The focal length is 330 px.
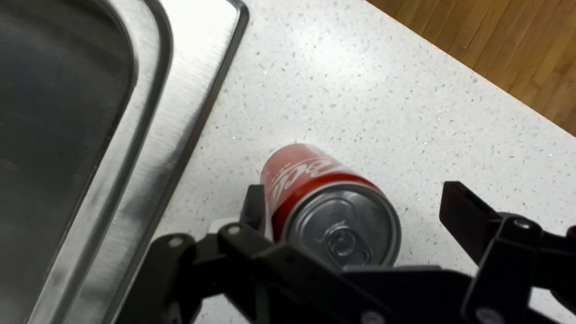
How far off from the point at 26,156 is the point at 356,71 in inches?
12.78

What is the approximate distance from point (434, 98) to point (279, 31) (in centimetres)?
12.3

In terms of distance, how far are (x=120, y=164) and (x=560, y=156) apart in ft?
1.118

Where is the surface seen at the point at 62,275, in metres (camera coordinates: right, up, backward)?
(-0.158, -0.081, -0.227)

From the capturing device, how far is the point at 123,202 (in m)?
0.221

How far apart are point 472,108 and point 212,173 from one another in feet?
0.657

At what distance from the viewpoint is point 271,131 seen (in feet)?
0.755

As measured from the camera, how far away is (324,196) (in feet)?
0.448

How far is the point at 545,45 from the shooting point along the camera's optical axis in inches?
45.52

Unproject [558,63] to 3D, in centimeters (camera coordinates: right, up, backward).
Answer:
(95.6, 34.0, -117.6)

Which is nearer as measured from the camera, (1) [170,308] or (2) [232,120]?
(1) [170,308]

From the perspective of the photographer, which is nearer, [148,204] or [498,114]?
[148,204]

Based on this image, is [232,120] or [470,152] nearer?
[232,120]

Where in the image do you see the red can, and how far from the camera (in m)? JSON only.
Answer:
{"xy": [341, 221], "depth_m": 0.139}

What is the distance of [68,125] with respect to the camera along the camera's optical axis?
0.322 metres

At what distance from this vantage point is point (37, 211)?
13.11 inches

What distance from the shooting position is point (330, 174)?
0.474 feet

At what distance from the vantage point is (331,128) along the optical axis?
0.236 meters
